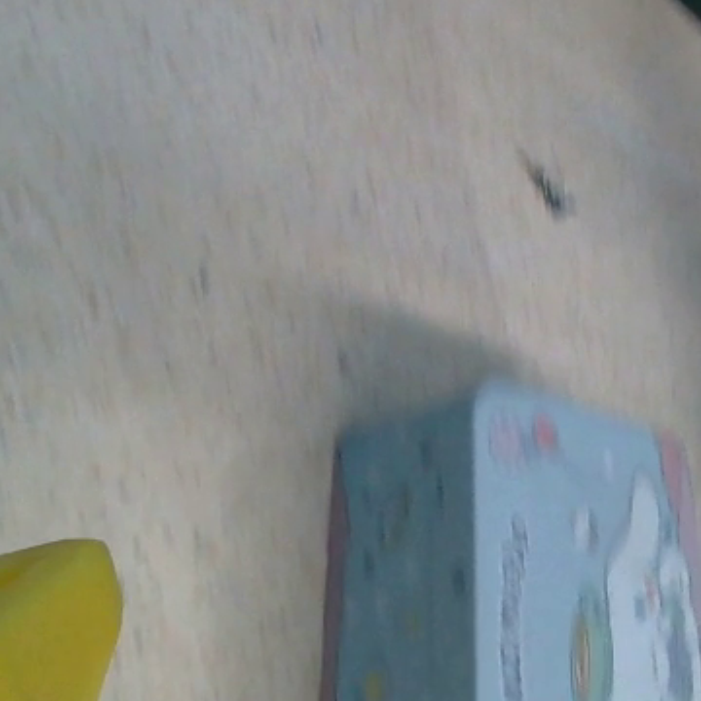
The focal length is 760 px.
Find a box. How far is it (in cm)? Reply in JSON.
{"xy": [516, 610], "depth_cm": 22.2}
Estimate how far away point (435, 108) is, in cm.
39.1
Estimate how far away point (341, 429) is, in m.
0.29
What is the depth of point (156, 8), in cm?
29.0
